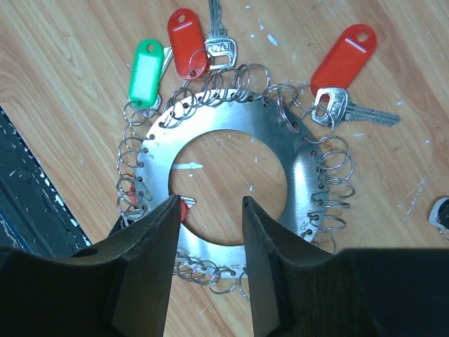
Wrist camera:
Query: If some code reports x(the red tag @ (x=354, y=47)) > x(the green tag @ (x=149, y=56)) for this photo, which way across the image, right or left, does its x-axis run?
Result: right
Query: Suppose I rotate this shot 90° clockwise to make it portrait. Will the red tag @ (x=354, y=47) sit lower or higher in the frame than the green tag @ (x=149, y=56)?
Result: lower
